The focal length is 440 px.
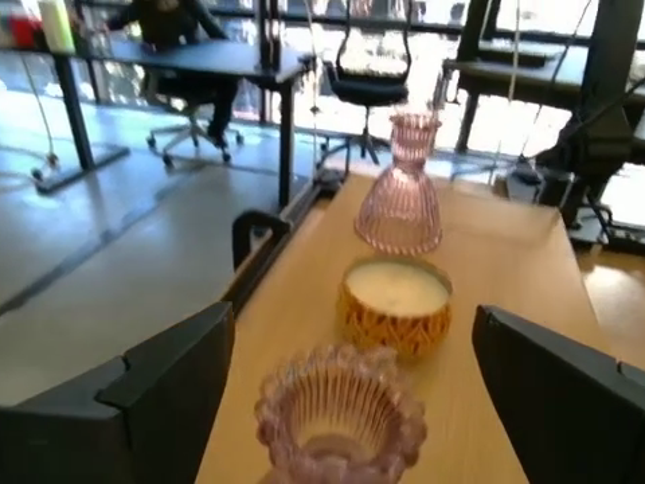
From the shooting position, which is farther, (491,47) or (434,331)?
(491,47)

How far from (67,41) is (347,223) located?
2300mm

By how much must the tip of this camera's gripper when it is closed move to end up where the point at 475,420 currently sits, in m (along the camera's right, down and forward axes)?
(0.067, 0.067, 0.103)

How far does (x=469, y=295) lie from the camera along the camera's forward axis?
0.956ft

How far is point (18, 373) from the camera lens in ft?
4.708

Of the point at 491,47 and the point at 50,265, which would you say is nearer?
the point at 491,47

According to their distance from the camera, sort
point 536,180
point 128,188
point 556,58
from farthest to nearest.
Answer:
1. point 128,188
2. point 556,58
3. point 536,180

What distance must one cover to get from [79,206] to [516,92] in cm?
232.3

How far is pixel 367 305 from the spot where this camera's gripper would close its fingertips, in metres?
0.116

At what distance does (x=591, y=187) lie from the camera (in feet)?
2.001

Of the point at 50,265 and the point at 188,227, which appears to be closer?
the point at 50,265

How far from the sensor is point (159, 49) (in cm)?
224.7

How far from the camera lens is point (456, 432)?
0.206 metres

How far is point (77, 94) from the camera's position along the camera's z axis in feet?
8.519

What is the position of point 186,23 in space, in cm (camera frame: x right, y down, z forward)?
(-79.7, -127.5, 251.7)

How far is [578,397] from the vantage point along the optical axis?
2.78 inches

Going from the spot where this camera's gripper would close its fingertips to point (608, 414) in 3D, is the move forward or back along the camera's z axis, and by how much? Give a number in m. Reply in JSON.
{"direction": "back", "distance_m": 0.045}

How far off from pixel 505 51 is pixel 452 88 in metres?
0.146

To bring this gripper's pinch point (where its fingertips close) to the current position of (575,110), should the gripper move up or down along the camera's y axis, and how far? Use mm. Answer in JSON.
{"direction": "up", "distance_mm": 199}

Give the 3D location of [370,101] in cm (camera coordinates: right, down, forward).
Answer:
(31.3, -92.6, 288.5)

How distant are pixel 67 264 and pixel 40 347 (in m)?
0.542

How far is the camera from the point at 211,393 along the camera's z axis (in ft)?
0.293

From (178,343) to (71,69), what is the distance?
301.1 centimetres

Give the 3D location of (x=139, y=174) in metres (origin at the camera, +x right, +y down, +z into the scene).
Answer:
(-1.213, -0.448, 2.842)

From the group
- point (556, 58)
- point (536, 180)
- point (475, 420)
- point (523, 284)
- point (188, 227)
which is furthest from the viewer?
point (188, 227)

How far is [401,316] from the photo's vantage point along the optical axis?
217 mm

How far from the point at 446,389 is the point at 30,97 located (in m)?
4.906
